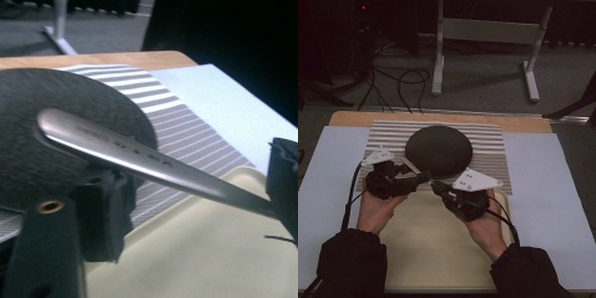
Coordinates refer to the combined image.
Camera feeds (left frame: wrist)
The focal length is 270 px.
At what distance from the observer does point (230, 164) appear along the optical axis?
0.35 m

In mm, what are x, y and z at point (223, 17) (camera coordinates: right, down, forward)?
(349, -617, 1231)

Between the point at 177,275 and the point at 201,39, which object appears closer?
the point at 177,275

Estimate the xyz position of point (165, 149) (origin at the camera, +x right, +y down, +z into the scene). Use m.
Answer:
(0.022, 0.001, 0.336)

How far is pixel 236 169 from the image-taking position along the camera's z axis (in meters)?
0.33

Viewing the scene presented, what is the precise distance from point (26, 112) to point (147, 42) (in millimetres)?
1402

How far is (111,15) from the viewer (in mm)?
2339

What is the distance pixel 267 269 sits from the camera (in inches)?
9.81

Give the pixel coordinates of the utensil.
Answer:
(126, 152)

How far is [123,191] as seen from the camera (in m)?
0.08

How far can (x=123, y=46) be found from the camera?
6.460 ft

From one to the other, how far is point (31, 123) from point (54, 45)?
1594 mm

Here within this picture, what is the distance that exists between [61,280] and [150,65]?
0.52m

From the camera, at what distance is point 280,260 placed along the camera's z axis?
0.26 meters

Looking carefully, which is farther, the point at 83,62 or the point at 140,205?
the point at 83,62

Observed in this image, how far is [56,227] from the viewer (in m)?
0.07

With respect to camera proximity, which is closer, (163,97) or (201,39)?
(163,97)

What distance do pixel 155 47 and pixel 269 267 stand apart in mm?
1456
